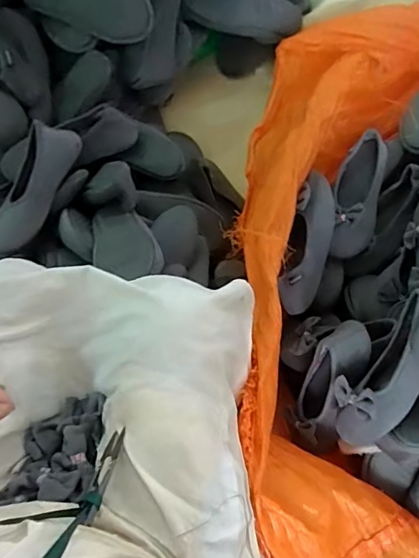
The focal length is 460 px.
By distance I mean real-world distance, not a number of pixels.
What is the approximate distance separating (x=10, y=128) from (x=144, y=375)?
2.274 ft

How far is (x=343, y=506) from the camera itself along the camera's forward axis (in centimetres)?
54.5

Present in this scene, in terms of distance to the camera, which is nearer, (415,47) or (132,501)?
(132,501)

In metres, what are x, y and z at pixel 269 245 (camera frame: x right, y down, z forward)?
(0.091, -0.039, 0.654)

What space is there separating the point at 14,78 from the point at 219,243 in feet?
1.463

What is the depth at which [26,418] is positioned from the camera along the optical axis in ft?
1.694

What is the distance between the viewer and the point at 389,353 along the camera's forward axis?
60.2cm

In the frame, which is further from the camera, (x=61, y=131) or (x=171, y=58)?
(x=171, y=58)

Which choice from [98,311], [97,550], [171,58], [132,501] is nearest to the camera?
[97,550]

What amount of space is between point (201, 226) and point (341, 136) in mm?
339

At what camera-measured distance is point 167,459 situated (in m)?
0.448

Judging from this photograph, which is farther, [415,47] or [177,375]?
[415,47]

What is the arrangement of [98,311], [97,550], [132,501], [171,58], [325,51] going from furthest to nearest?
[171,58], [325,51], [98,311], [132,501], [97,550]

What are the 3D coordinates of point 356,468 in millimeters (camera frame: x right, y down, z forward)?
(221, 287, 624)

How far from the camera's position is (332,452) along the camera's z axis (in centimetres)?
66.1

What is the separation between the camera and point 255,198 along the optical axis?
0.733 meters

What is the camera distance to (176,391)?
45.7 cm

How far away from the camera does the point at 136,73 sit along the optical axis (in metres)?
0.953

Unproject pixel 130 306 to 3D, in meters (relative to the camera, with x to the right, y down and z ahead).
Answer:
(-0.077, 0.036, 0.508)

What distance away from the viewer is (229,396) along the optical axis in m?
0.480

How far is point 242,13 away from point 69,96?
1.188 feet

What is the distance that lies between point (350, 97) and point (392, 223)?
28.1 cm

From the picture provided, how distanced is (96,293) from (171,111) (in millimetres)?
675
